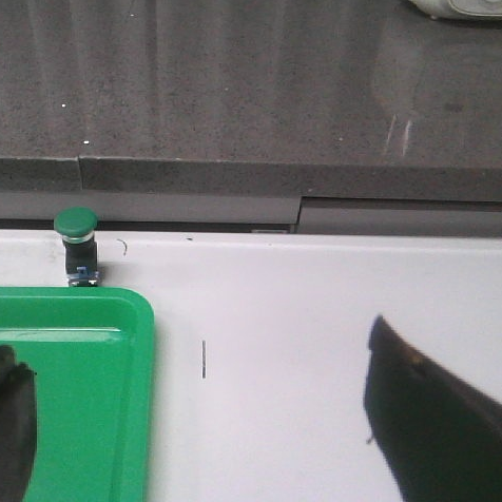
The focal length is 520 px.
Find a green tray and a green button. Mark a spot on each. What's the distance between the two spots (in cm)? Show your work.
Green tray: at (84, 339), depth ≈ 45.0 cm
Green button: at (77, 221), depth ≈ 45.7 cm
Difference in the image plane ≈ 10.2 cm
Depth difference = 45.7 - 45.0 = 0.7 cm
Straight-line distance = √(difference in the image plane² + depth difference²) = √(10.2² + 0.7²) = 10.2 cm
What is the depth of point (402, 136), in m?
0.545
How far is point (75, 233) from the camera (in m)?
0.450
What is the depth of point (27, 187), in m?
0.520
